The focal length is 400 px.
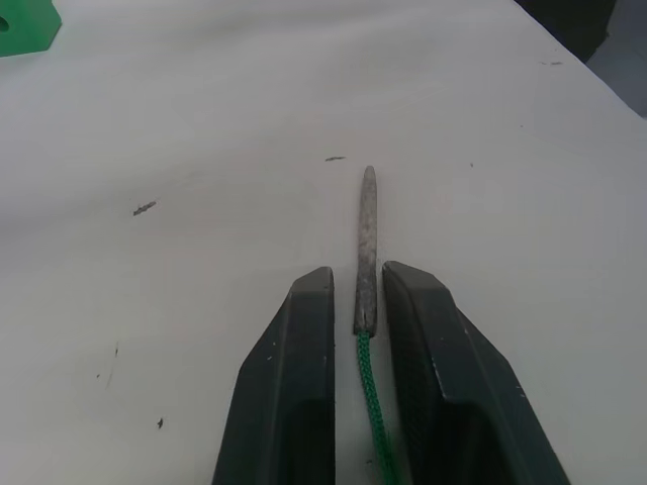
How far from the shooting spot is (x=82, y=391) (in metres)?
0.091

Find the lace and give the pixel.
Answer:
(372, 393)

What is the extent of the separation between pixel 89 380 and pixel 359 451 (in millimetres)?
64

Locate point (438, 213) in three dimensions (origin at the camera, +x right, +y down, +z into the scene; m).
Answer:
(0.032, -0.007, 0.112)

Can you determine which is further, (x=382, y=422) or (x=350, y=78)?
(x=350, y=78)

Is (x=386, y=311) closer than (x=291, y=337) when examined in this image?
No

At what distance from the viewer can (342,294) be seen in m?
0.098

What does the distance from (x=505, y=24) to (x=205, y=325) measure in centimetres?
17.2

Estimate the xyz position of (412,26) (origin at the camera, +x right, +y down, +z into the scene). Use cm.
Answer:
(3.9, -9.4, 17.4)

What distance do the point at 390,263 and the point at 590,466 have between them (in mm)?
55

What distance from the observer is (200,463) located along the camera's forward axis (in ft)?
0.258

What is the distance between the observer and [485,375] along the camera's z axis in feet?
0.202

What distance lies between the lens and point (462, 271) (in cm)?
10.0

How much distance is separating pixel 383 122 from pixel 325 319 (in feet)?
0.287

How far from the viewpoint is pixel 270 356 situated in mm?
66

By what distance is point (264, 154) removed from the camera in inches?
5.22

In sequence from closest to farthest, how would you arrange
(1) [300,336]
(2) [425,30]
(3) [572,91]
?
1. (1) [300,336]
2. (3) [572,91]
3. (2) [425,30]

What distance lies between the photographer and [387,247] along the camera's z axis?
0.349ft
